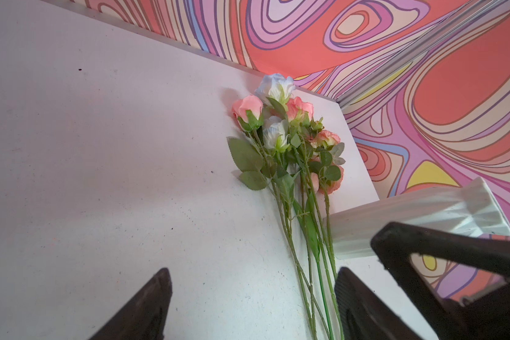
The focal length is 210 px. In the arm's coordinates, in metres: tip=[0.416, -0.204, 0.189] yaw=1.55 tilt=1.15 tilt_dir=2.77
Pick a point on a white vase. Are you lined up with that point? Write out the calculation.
White vase: at (464, 210)
Where the gripper would land if it went straight down: (151, 292)
Gap right in the picture ≈ 0.296 m
Gap up in the picture ≈ 0.081 m
Picture right, in the arm's axes = (cos(yaw), sin(yaw)) = (cos(1.55), sin(1.55)) = (0.021, 1.000)
Picture up, in the arm's axes = (-sin(yaw), cos(yaw)) = (-1.000, 0.021)
Move = gap right × picture right + gap up × picture up = 0.296 × (0.021, 1.000) + 0.081 × (-1.000, 0.021) = (-0.075, 0.298) m
New position = tip + move = (0.416, -0.204) + (-0.075, 0.298) = (0.341, 0.094) m
Length of the move = √((-0.075)² + 0.298²) = 0.307 m
Lined up (within 0.02 m)? 0.307 ≥ 0.02, so no
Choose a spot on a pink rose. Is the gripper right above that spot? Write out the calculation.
Pink rose: at (251, 103)
Where the gripper would land if it went straight down: (151, 292)
Gap right in the picture ≈ 0.086 m
Gap up in the picture ≈ 0.268 m
Picture right, in the arm's axes = (cos(yaw), sin(yaw)) = (cos(1.55), sin(1.55)) = (0.021, 1.000)
Picture up, in the arm's axes = (-sin(yaw), cos(yaw)) = (-1.000, 0.021)
Move = gap right × picture right + gap up × picture up = 0.086 × (0.021, 1.000) + 0.268 × (-1.000, 0.021) = (-0.266, 0.092) m
New position = tip + move = (0.416, -0.204) + (-0.266, 0.092) = (0.150, -0.112) m
Length of the move = √((-0.266)² + 0.092²) = 0.281 m
Lined up (within 0.02 m)? 0.281 ≥ 0.02, so no
